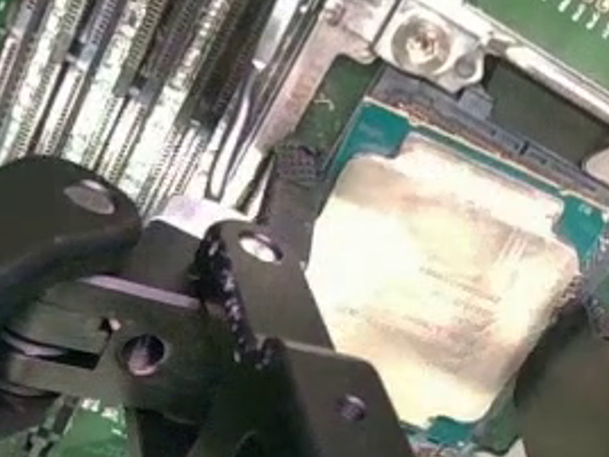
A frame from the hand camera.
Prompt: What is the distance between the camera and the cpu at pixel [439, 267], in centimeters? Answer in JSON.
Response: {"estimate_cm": 14.2}

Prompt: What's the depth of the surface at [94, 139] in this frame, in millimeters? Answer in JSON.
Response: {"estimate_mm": 149}

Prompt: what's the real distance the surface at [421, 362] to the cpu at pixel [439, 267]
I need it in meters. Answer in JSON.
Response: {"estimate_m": 0.018}

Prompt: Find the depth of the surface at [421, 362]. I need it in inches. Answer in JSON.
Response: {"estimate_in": 5.9}

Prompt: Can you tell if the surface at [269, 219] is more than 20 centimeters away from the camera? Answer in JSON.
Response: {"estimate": false}

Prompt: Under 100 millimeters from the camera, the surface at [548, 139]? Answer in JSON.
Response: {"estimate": false}

